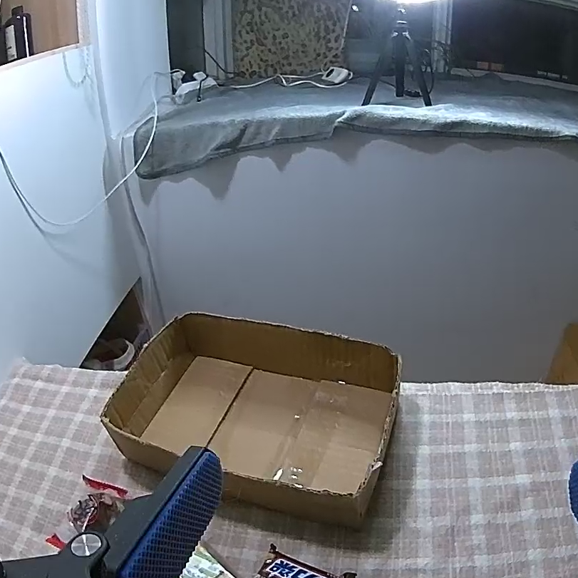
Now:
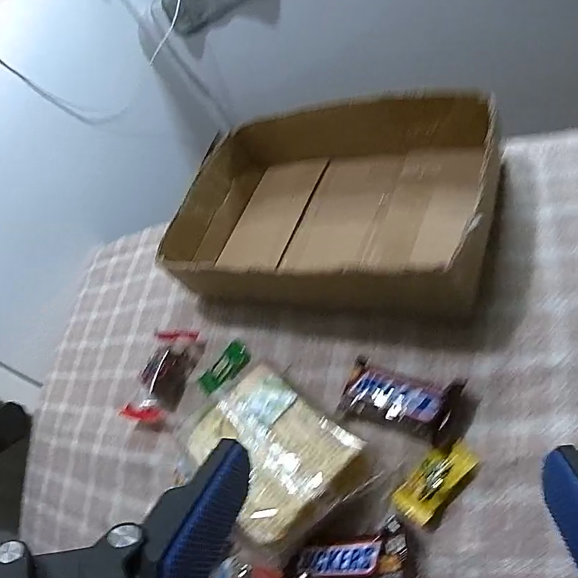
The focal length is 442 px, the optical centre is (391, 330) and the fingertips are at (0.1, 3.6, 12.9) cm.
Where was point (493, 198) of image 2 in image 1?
[389, 440]
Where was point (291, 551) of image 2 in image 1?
out of view
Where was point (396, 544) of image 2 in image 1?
out of view
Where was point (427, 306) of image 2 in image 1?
[329, 515]
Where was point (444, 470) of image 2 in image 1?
out of view
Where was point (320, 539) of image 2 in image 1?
out of view
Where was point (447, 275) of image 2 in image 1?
[352, 500]
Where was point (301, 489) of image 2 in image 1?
out of view
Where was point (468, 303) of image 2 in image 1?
[360, 517]
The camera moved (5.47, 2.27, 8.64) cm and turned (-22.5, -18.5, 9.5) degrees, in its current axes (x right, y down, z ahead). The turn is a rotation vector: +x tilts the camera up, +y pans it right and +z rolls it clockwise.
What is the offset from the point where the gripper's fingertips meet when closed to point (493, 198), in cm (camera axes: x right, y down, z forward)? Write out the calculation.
Same point in image 1: (389, 440)
Lens distortion: too large to triangulate
Estimated depth ≈ 26.6 cm
Right of the camera ≈ 6.4 cm
Down from the camera ≈ -8.4 cm
Offset = (right, down, depth) − fingertips = (6.4, -8.4, 26.6) − (0.1, 3.6, 12.9) = (6.3, -12.0, 13.7) cm
Is that point where the fingertips would close? no
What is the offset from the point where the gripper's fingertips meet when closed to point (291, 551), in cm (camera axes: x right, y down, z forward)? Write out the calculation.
Same point in image 1: out of view, so can't triangulate
Estimated depth ≈ 21.1 cm
Right of the camera ≈ -5.4 cm
Down from the camera ≈ 11.9 cm
Offset = (right, down, depth) − fingertips = (-5.4, 11.9, 21.1) − (0.1, 3.6, 12.9) = (-5.5, 8.3, 8.2) cm
Is that point where the fingertips would close? no
